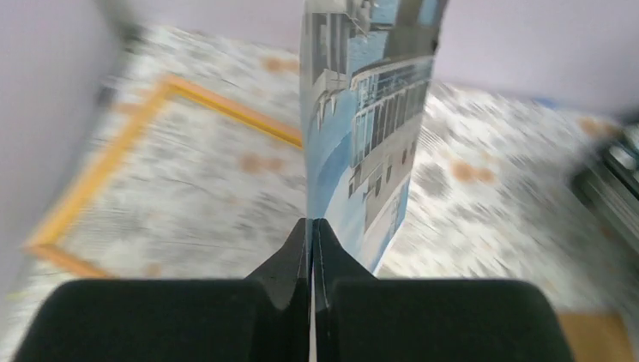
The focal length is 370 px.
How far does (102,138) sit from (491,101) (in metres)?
0.689

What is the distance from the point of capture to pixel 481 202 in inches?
23.96

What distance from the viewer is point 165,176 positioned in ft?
1.873

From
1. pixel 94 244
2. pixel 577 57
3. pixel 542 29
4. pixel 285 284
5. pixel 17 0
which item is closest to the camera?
pixel 285 284

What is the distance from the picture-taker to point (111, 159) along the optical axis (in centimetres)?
57.0

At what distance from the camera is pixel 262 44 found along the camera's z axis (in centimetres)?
68.2

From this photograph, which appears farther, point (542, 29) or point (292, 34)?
point (292, 34)

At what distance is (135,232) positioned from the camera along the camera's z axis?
1.750ft

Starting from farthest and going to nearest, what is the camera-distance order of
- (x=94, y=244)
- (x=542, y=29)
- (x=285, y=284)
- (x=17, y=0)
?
(x=542, y=29), (x=94, y=244), (x=17, y=0), (x=285, y=284)

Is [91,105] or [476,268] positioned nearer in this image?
[476,268]

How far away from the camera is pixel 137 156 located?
0.578 metres

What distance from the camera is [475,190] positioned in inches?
24.29

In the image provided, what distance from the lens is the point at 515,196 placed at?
2.035ft

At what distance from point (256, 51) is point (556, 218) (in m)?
0.600

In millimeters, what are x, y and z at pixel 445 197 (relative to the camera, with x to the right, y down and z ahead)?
(207, 27, 606)

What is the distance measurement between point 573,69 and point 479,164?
9.00 inches

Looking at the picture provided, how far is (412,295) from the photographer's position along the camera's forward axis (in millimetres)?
33

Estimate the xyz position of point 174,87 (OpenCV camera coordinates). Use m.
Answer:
(-0.250, -0.160, 0.632)

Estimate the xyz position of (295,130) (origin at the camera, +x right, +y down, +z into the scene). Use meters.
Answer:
(-0.040, -0.085, 0.622)

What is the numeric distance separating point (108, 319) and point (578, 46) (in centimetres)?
73.5

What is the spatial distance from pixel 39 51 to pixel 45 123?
9.7 centimetres

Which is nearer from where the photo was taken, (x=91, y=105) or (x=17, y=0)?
(x=17, y=0)

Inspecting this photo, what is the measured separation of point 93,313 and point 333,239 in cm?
8.7
